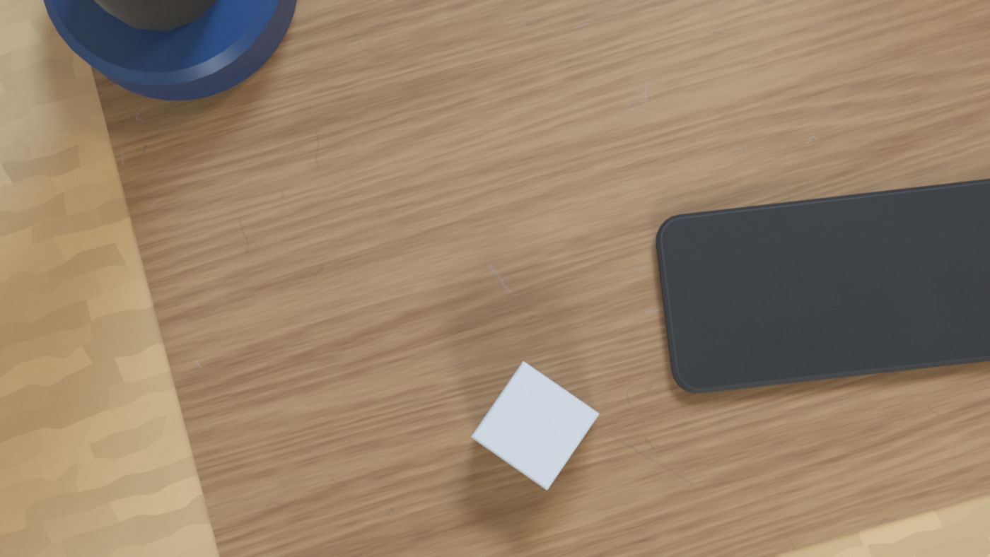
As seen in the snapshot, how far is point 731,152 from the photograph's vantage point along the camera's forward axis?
56.3 cm

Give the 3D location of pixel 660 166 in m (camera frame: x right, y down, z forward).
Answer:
(0.066, -0.045, 0.563)

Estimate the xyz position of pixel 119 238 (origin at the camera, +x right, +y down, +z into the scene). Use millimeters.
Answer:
(-151, -16, 570)

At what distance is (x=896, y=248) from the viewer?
548 millimetres

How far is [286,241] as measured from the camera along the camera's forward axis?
1.858ft

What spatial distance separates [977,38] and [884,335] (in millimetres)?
126

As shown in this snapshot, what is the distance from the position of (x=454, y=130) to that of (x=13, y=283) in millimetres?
188

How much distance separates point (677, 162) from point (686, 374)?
85mm

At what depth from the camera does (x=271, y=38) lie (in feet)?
1.828

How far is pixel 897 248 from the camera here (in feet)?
1.799

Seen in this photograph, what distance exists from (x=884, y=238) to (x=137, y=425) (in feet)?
0.995

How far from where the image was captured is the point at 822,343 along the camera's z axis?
0.546 metres

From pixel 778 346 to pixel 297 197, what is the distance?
0.199 metres

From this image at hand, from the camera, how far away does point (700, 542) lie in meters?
0.549

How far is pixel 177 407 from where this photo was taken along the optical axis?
563 mm

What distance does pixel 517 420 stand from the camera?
522 millimetres

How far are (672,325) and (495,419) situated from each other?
0.081 metres

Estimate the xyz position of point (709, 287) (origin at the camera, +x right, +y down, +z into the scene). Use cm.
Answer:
(8.3, 0.3, 55.0)
